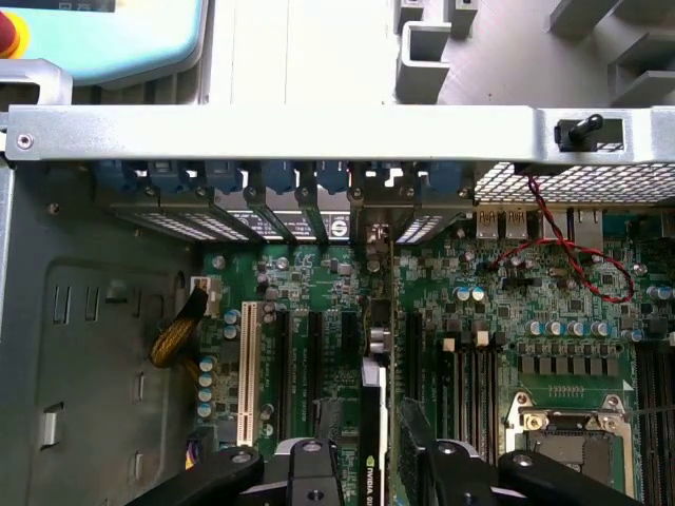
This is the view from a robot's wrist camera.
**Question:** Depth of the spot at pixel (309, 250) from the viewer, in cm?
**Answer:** Maybe 27.1 centimeters.

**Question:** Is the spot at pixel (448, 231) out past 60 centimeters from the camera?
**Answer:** no

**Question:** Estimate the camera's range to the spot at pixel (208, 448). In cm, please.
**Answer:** 25.2 centimeters, roughly.

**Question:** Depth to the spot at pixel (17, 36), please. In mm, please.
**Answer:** I'd estimate 266 millimeters.

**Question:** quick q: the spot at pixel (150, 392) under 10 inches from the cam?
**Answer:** yes

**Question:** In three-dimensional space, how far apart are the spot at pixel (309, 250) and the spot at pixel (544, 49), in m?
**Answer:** About 0.223 meters apart.

